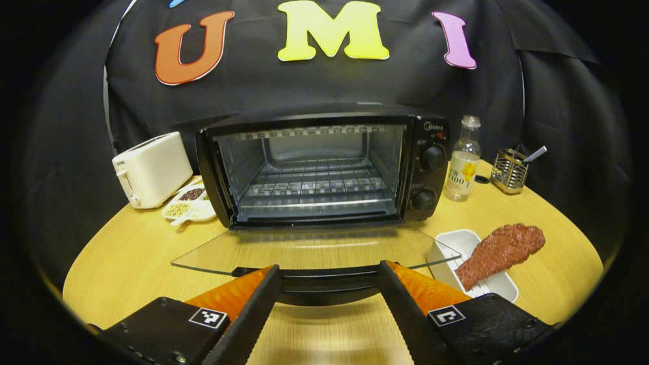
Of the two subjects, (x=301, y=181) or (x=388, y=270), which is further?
(x=301, y=181)

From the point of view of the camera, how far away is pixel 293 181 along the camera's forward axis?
0.403 m

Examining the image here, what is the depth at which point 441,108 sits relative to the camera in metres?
0.583

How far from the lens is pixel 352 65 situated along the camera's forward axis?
0.522 m

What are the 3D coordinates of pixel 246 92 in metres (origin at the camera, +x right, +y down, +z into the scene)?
(-0.233, -0.303, 0.533)

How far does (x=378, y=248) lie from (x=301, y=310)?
0.150 metres

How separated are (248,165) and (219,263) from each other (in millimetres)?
204

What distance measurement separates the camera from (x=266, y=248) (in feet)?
0.981

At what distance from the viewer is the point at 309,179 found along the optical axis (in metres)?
0.403

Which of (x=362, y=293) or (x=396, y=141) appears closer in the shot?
(x=362, y=293)

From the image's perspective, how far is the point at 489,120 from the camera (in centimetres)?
60.5

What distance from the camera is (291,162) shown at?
479 mm

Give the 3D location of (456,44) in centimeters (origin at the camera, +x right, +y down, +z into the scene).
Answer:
(46.3, -55.4, 46.2)

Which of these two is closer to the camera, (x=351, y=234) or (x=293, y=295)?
(x=293, y=295)

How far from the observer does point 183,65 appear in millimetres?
461

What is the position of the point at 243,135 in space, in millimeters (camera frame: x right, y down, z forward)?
(-101, -65, 238)

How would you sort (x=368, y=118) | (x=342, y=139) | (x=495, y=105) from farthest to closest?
(x=495, y=105)
(x=342, y=139)
(x=368, y=118)

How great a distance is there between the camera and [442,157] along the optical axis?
0.791ft

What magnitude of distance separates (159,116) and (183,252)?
57.0cm

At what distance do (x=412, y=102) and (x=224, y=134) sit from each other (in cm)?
56.9

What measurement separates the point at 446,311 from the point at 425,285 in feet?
0.119

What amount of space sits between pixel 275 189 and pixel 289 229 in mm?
99

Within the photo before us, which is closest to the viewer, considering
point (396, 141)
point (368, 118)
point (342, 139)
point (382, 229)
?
point (368, 118)
